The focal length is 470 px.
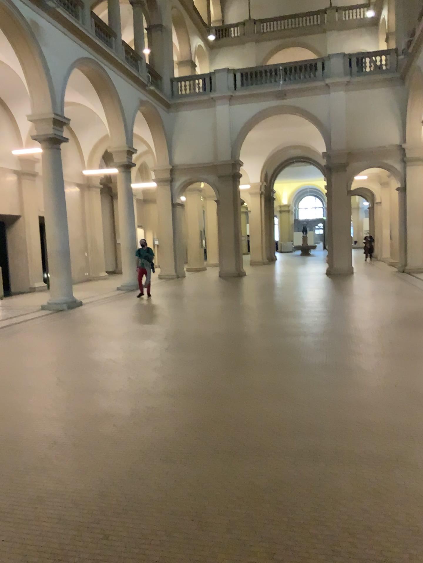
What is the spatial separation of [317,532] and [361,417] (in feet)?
5.31

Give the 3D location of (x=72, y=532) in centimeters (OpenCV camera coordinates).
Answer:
(-74, 139, 253)

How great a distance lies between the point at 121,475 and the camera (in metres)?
3.11

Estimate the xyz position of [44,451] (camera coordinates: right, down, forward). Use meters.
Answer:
(-1.25, 1.32, 3.53)

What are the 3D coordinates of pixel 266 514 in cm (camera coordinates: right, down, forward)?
(31, 133, 260)

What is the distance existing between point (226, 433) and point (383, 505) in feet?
4.44

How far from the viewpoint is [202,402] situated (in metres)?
4.41

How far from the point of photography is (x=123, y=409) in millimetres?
4336

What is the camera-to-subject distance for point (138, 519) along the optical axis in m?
2.62

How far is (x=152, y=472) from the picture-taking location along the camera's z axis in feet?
10.2

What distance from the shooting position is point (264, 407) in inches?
167

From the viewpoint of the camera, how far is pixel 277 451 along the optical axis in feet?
11.0

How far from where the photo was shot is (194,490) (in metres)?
2.88

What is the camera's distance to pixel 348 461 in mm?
3156
